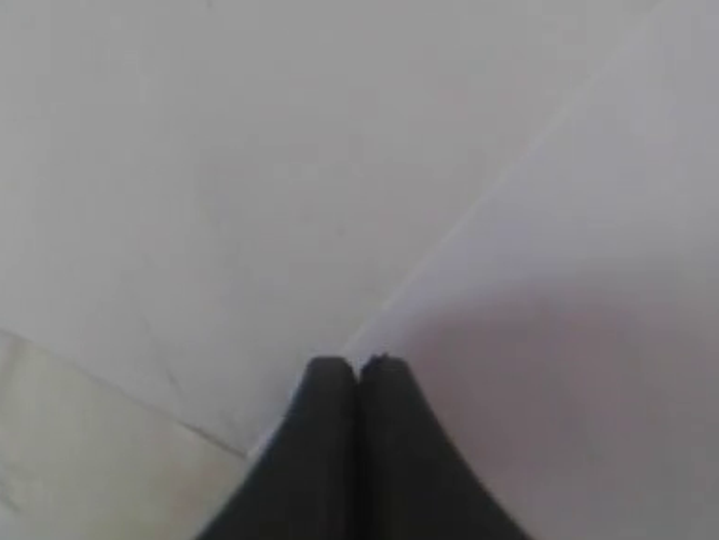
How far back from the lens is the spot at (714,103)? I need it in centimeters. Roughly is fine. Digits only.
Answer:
15
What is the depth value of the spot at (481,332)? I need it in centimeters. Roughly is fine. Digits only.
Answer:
14
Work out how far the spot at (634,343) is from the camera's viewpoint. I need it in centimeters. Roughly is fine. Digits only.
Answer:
14
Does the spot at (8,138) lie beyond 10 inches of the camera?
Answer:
no
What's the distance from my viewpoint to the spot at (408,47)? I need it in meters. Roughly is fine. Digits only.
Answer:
0.14
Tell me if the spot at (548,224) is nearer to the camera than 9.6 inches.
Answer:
yes
